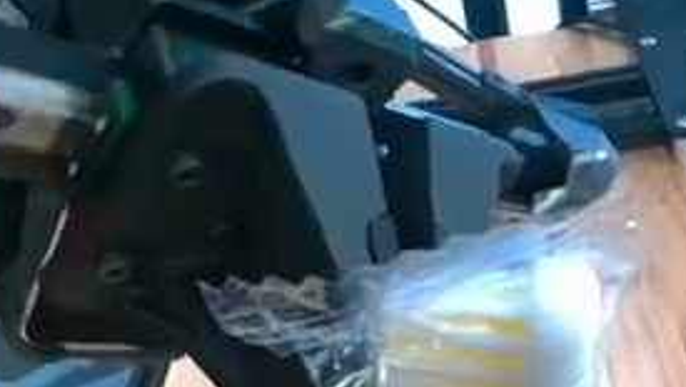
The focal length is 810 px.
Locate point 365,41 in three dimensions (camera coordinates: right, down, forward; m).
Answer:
(0.004, -0.026, 0.141)

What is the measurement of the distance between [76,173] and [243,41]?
0.111 ft

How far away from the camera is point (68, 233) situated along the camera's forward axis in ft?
0.43

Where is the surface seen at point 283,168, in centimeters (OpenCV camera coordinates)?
(-0.8, -0.3, 11.7)

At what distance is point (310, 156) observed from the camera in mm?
117

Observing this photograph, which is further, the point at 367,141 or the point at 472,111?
the point at 472,111

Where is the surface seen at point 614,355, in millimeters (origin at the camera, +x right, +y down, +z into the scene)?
(131, 78, 374)

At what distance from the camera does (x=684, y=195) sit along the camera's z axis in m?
0.45

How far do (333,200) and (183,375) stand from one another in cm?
35.1

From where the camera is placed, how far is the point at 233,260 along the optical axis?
13.5cm

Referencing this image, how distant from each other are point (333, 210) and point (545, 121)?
3.32 inches

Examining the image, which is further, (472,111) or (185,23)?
(472,111)

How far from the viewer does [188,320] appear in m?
0.13

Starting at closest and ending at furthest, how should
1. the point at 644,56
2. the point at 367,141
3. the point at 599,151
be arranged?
the point at 367,141, the point at 599,151, the point at 644,56

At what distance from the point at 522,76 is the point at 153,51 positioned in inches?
19.45

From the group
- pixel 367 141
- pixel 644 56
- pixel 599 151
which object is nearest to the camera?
pixel 367 141

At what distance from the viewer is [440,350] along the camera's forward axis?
7.7 centimetres

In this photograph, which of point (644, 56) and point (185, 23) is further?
point (644, 56)

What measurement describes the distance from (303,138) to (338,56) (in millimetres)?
28

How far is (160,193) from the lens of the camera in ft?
0.41

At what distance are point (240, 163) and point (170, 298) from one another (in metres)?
0.03

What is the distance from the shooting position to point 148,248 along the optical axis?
13.3 cm

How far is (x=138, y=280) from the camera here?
13.8cm
